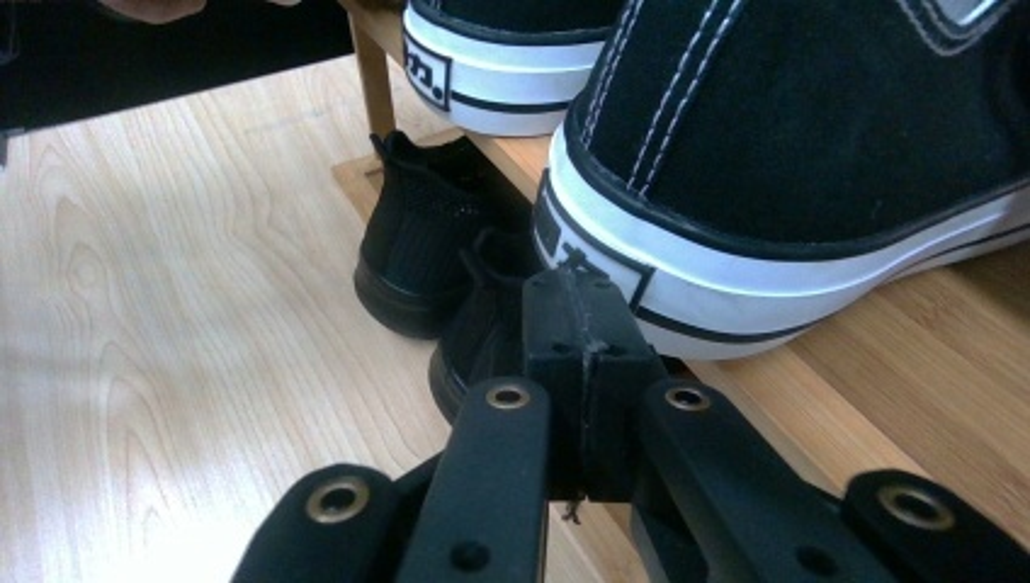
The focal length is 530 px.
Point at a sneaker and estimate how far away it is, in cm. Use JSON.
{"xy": [793, 139], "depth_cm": 10.7}
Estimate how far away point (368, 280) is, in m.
0.311
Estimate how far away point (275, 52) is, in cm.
64.6
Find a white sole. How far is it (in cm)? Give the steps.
Pixel: (501, 88)
Edge pixels: (484, 133), (500, 44)
Apparent size = √((500 − 484)² + (133 − 44)²) = 90 px
Physical size ≈ 2.7 cm
Distance = focal length × physical size / apparent size = 530 × 2.7 / 90 = 15.9 cm
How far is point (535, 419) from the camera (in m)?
0.069
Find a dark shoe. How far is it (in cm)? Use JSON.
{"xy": [448, 195], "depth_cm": 26.4}
